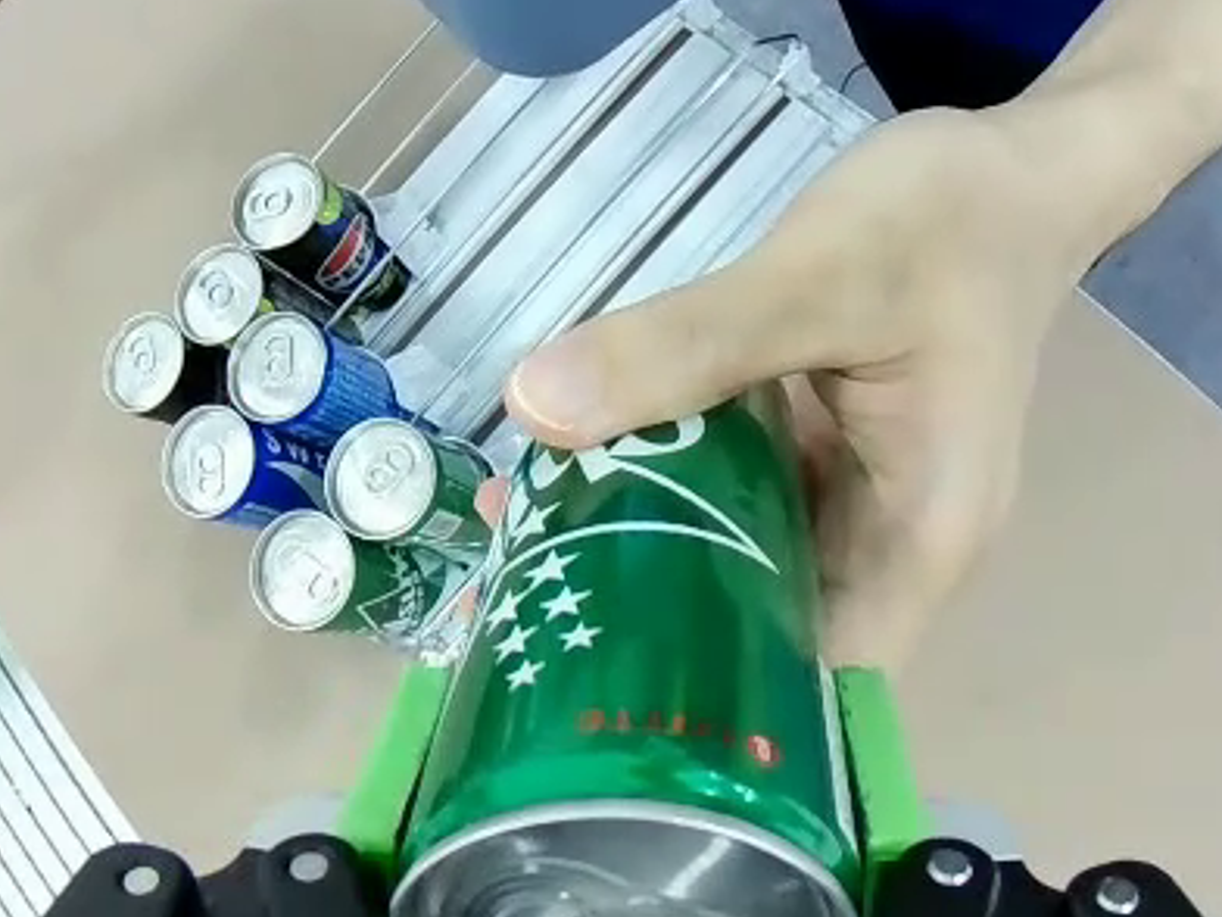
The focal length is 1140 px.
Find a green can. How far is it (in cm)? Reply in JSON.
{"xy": [628, 893], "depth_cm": 10.4}
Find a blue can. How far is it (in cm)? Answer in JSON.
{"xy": [238, 472], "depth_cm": 48.5}
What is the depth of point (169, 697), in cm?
63.1
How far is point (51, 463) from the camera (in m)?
0.69
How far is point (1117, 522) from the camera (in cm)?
51.9
